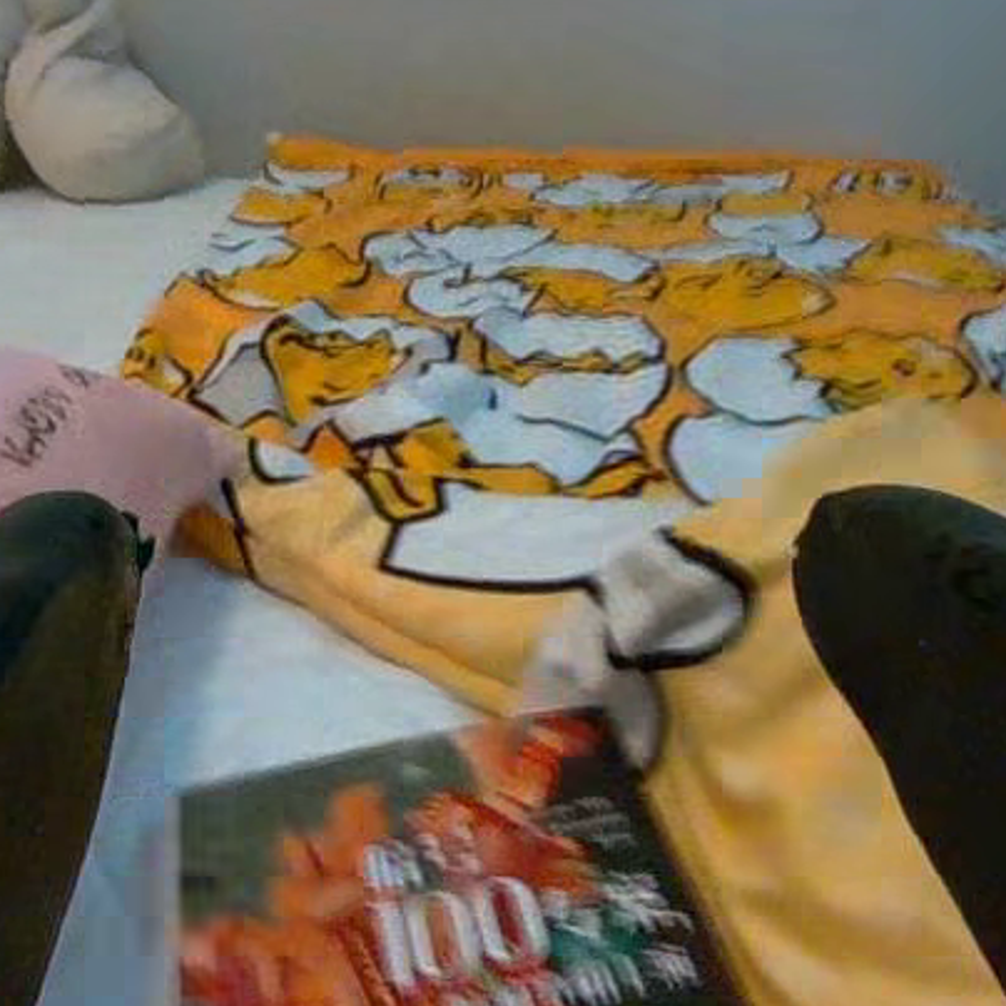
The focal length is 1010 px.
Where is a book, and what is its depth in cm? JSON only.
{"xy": [471, 880], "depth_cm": 27.1}
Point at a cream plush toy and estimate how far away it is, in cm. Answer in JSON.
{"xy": [1, 38], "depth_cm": 102.8}
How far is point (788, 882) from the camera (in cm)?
25.5
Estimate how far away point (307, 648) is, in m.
0.390
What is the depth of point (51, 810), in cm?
7.6
